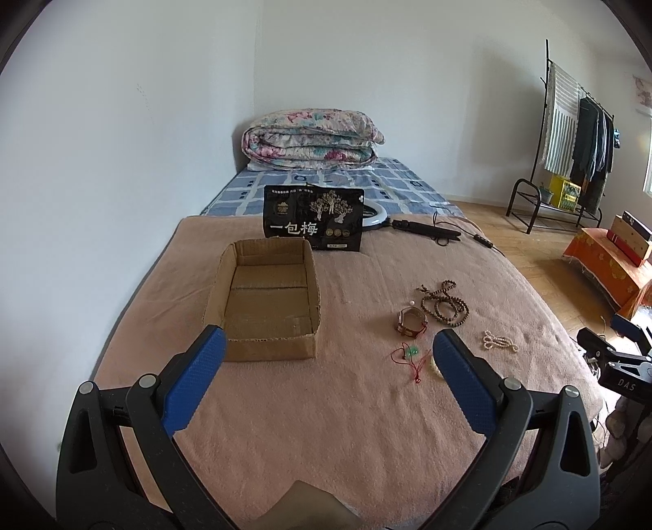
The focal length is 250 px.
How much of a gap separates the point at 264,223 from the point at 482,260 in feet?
1.918

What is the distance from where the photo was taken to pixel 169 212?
60.6 centimetres

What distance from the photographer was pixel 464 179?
1.847m

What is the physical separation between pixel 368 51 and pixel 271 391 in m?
1.885

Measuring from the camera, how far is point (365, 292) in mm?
485

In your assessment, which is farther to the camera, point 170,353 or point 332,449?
point 170,353

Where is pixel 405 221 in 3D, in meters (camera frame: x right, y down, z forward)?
(0.230, -0.104, 0.706)

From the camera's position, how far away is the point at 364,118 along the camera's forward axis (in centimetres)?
115.1

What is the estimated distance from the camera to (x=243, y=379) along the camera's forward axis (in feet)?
1.047

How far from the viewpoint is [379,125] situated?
1590mm

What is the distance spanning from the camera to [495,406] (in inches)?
2.27

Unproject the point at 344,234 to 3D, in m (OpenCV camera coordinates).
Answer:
(0.043, -0.053, 0.589)

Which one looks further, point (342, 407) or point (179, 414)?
point (342, 407)

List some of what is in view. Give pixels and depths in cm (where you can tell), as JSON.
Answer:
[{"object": "brown bead necklace", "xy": [444, 304]}, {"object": "small pearl strand", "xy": [499, 341]}, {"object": "folded quilt", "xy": [310, 138], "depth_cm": 119.7}, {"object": "red-strapped watch", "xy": [410, 322], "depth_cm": 42.0}, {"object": "green charm", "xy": [410, 353], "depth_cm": 36.6}, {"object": "black snack bag", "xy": [314, 224], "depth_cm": 58.7}]

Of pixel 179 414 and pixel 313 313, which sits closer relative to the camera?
pixel 179 414

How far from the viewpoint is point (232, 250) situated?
0.511 m

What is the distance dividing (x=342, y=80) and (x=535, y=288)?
1744mm

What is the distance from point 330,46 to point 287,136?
823 millimetres
